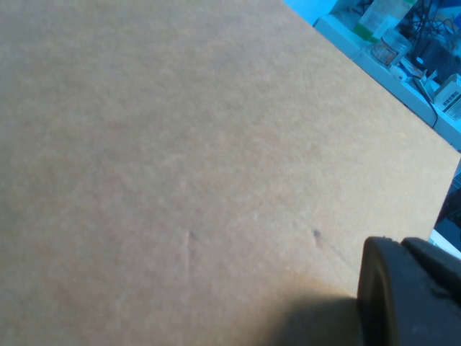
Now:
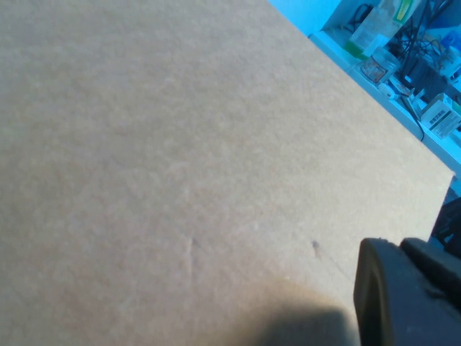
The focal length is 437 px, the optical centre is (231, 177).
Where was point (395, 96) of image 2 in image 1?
[407, 78]
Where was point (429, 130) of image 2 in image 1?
[443, 112]
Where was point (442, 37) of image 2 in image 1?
[455, 16]
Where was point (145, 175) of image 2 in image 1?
[139, 169]
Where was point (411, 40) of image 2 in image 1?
[423, 20]
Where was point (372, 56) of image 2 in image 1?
[382, 38]
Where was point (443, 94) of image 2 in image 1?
[456, 75]
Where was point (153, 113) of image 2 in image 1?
[148, 106]
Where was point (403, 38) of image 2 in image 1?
[414, 19]
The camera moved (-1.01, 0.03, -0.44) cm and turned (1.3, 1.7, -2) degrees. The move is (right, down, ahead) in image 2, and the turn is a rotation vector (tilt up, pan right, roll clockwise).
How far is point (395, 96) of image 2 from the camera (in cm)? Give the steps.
Match in image 1: (407, 78)
Lens distortion: small
Without the rotation = (407, 78) rotated by (-1.3, -1.7, 2) degrees = (394, 95)
Shift in x = 394 − 395 = -1 px, too small to triangulate
Estimated depth ≈ 133.7 cm
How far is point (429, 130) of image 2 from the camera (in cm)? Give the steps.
Match in image 1: (443, 112)
Lens distortion: small
Without the rotation = (443, 112) rotated by (-1.3, -1.7, 2) degrees = (429, 130)
Shift in x = 429 − 429 = 0 px, too small to triangulate
Estimated depth ≈ 130.3 cm
